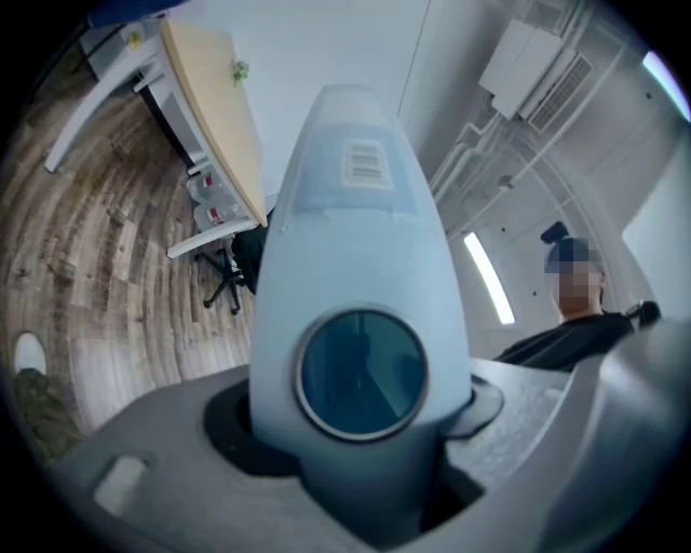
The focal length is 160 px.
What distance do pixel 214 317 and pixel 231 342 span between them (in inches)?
14.73

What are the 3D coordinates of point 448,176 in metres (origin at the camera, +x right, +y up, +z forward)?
(1.443, 1.439, 1.930)

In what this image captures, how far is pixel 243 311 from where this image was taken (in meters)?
1.97

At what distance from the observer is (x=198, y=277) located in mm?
1270

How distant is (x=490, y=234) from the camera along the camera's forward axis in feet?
7.69

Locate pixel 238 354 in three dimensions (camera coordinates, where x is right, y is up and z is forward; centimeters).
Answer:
(-128.6, -92.0, 157.1)

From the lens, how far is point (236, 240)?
4.633 feet

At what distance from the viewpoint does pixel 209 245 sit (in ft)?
5.16

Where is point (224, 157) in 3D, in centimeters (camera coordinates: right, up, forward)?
(-55.3, 52.7, 52.0)

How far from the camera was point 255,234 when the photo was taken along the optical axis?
143.8 cm

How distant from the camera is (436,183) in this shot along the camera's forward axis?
7.177ft

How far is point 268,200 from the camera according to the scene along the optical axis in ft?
6.84

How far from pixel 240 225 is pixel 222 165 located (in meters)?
0.50

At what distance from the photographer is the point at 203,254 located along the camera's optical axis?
4.334ft
